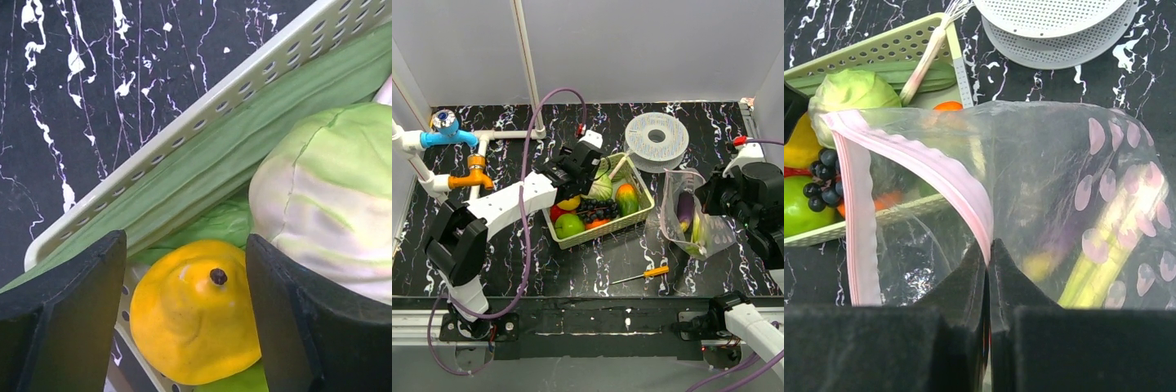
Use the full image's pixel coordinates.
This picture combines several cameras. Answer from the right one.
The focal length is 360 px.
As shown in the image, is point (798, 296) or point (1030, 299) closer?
point (1030, 299)

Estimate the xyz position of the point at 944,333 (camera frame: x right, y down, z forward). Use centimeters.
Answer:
(-0.4, 1.6, 4.0)

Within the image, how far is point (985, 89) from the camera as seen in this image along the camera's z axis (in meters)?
0.456

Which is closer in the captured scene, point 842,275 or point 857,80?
point 857,80

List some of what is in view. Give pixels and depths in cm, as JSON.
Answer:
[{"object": "zipper", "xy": [927, 171], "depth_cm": 12.4}]

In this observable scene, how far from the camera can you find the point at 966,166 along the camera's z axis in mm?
134

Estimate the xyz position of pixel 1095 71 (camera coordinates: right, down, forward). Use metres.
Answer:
(0.139, -0.150, 0.421)

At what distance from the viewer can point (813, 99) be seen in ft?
1.220

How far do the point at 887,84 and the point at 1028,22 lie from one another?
0.169 metres

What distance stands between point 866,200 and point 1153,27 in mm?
411

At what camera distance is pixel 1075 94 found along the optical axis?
16.64 inches

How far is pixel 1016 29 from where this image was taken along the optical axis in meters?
0.385

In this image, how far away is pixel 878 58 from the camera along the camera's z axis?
43.9 cm

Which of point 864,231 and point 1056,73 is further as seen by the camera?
point 1056,73

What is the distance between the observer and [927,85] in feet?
1.446

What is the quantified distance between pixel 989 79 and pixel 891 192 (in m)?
0.329

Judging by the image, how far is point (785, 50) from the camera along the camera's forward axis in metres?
0.561
